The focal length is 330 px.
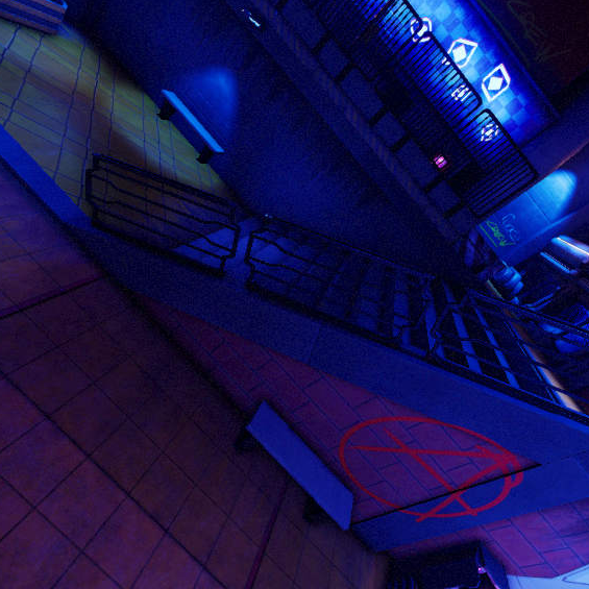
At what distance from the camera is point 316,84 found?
960 cm

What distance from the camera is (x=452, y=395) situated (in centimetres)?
492

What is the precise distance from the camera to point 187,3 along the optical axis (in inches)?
388

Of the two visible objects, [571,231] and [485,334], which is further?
[571,231]

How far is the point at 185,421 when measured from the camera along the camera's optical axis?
5390 millimetres

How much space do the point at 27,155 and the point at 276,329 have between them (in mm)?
5560

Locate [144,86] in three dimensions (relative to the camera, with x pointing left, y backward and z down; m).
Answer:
(4.98, -11.09, -6.90)

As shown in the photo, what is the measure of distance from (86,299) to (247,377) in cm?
296

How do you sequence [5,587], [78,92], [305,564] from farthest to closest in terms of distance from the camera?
[78,92] → [305,564] → [5,587]

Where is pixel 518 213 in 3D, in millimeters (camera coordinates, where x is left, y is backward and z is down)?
(-13751, -20555, -4987)

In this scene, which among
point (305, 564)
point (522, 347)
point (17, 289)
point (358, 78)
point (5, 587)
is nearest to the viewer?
point (5, 587)

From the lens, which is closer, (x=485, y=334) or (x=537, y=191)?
(x=485, y=334)

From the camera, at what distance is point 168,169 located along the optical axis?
369 inches

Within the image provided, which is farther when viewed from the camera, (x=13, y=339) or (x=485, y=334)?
(x=485, y=334)

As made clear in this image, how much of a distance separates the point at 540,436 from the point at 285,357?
12.8ft

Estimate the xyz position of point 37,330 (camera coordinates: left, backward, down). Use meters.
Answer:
(3.56, -4.60, 0.51)

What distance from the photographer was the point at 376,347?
196 inches

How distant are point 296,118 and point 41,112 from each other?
6390mm

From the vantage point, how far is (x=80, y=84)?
342 inches

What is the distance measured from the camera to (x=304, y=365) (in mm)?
5530

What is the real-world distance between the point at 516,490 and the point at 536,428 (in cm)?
124

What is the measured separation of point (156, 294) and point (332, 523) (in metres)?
5.40

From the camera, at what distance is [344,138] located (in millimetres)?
9900
